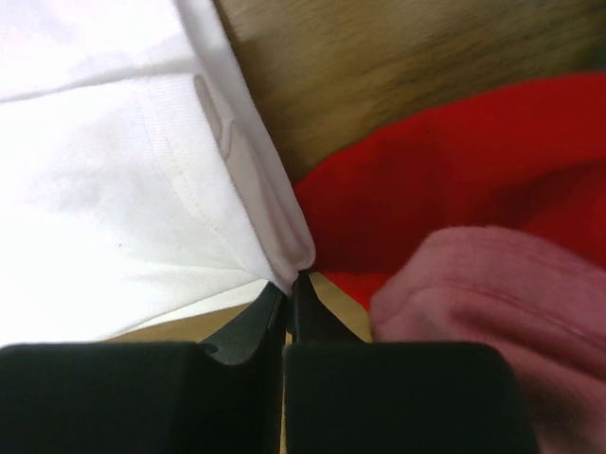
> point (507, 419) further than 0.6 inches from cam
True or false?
True.
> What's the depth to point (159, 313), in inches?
6.4 inches.
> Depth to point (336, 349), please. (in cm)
3.4 centimetres from the camera.
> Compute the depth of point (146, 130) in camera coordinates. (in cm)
Roughly 11.8 centimetres.
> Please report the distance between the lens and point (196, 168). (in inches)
Roughly 4.7 inches from the viewpoint.
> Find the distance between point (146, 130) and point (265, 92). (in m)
About 0.040 metres, straight-line.
